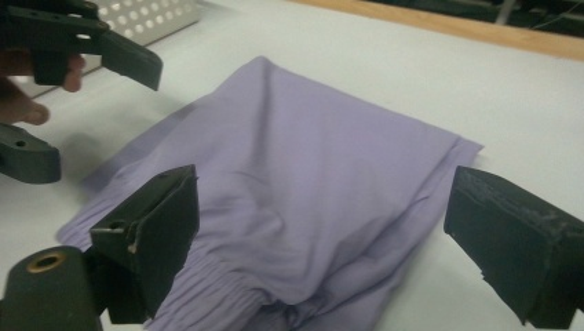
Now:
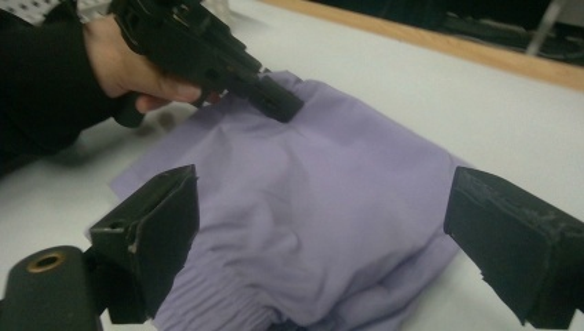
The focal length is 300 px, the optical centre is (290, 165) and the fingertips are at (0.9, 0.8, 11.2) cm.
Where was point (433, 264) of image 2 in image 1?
[416, 228]
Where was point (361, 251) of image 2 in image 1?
[344, 223]
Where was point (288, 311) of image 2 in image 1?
[277, 291]
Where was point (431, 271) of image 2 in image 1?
[416, 235]
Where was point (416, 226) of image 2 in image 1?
[398, 194]
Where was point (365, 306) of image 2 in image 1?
[353, 279]
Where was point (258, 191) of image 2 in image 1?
[237, 175]
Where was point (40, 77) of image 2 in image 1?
out of view
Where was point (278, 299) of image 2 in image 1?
[266, 281]
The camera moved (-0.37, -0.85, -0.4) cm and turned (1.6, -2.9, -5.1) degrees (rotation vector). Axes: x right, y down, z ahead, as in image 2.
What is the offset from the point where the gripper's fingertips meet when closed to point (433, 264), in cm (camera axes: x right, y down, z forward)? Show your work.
In image 1: (416, 228)
Lens distortion: small
Corrected for the turn = (416, 228) rotated by (-1.6, 2.9, 5.1) degrees = (428, 250)
Disparity in y = 250 - 264 = -14 px
Pixels from centre = 250 - 165 = 85 px
Depth = (focal length * move down - pixels from centre * move ahead) / disparity = (300 * (-0.85) - 85 * (-0.4)) / (-14) = (-255 - (-34)) / (-14) = -221 / (-14) = 15.8 cm
Right of the camera = (x - centre x) * depth / focal length = (433 - 290) * 15.8 / 300 = 7.5 cm
Down from the camera = (y - centre y) * depth / focal length = (264 - 165) * 15.8 / 300 = 5.2 cm
Offset = (right, down, depth) - fingertips = (7.5, 5.2, 15.8) - (0.9, 0.8, 11.2) = (6.6, 4.4, 4.6) cm
Between the fingers? no
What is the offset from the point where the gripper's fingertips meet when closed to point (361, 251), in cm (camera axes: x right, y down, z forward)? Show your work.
In image 1: (344, 223)
Lens distortion: small
Corrected for the turn = (344, 223) rotated by (-1.6, 2.9, 5.1) degrees = (354, 238)
Disparity in y = 238 - 251 = -13 px
Pixels from centre = 238 - 165 = 73 px
Depth = (focal length * move down - pixels from centre * move ahead) / disparity = (300 * (-0.85) - 73 * (-0.4)) / (-13) = (-255 - (-29.2)) / (-13) = -225.8 / (-13) = 17.4 cm
Right of the camera = (x - centre x) * depth / focal length = (361 - 290) * 17.4 / 300 = 4.1 cm
Down from the camera = (y - centre y) * depth / focal length = (251 - 165) * 17.4 / 300 = 5.0 cm
Offset = (right, down, depth) - fingertips = (4.1, 5.0, 17.4) - (0.9, 0.8, 11.2) = (3.2, 4.2, 6.2) cm
Between the fingers? no
